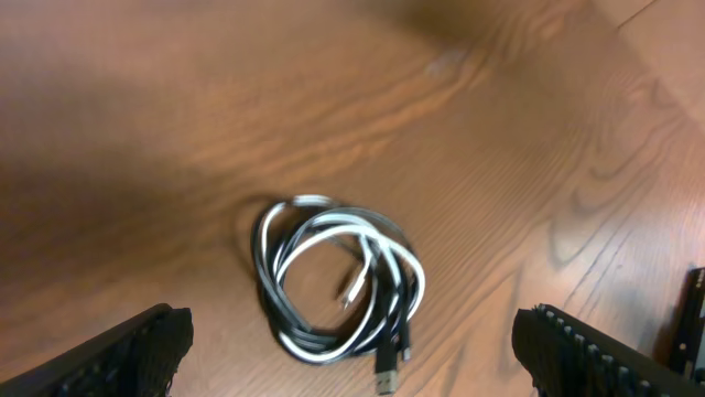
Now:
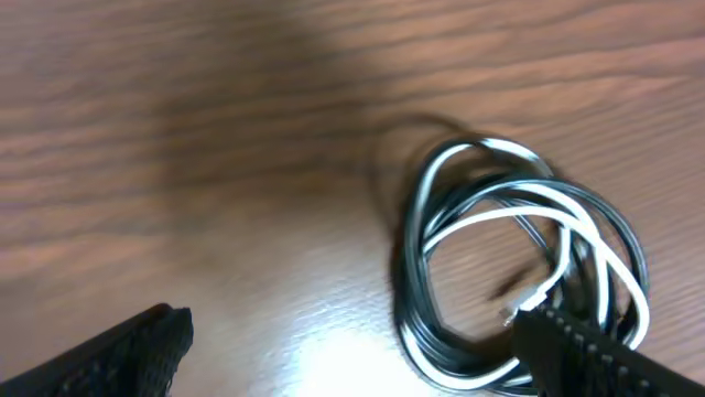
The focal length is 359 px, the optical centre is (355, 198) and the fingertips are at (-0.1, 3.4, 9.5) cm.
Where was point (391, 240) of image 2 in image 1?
[254, 282]
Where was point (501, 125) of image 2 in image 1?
[303, 187]
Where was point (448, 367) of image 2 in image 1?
[319, 349]
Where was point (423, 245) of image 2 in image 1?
[275, 277]
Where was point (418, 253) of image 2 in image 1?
[273, 284]
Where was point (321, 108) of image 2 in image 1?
[178, 210]
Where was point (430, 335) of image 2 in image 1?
[302, 333]
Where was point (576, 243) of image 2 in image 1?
[371, 243]
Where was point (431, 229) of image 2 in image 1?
[277, 265]
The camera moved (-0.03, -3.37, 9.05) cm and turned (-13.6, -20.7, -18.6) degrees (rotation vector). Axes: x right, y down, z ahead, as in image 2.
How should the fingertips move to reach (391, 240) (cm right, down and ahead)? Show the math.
Match in image 1: (254, 282)
Lens distortion: small
Without the rotation = (254, 282) rotated by (13.6, 20.7, 18.6) degrees = (379, 180)
Shift in y = 180 − 240 = -60 px
Pixels from centre = 180 − 198 = -18 px
Depth = (focal length × move down − pixels from centre × move ahead) / shift = (359 × (-3.37) − (-18) × 9.05) / (-60) = (-1209.83 − (-162.9)) / (-60) = -1046.93 / (-60) = 17.4 cm
Right of the camera = (x − centre x) × depth / focal length = (391 − 355) × 17.4 / 359 = 1.7 cm
Down from the camera = (y − centre y) × depth / focal length = (240 − 198) × 17.4 / 359 = 2.0 cm
Offset = (right, down, depth) − fingertips = (1.7, 2.0, 17.4) − (-0.1, 3.4, 9.5) = (1.8, -1.4, 7.9) cm
Between the fingers? no
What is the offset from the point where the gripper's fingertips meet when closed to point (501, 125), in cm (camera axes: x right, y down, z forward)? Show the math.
Match in image 1: (303, 187)
Lens distortion: small
Without the rotation = (303, 187) rotated by (13.6, 20.7, 18.6) degrees = (454, 104)
Shift in x = 454 − 501 = -47 px
Pixels from centre = 454 − 355 = 99 px
Depth = (focal length × move right − pixels from centre × move ahead) / shift = (359 × (-0.03) − 99 × 9.05) / (-47) = (-10.77 − 895.95) / (-47) = -906.72 / (-47) = 19.3 cm
Right of the camera = (x − centre x) × depth / focal length = (501 − 355) × 19.3 / 359 = 7.8 cm
Down from the camera = (y − centre y) × depth / focal length = (125 − 198) × 19.3 / 359 = -3.9 cm
Offset = (right, down, depth) − fingertips = (7.8, -3.9, 19.3) − (-0.1, 3.4, 9.5) = (7.9, -7.3, 9.8) cm
Between the fingers? no
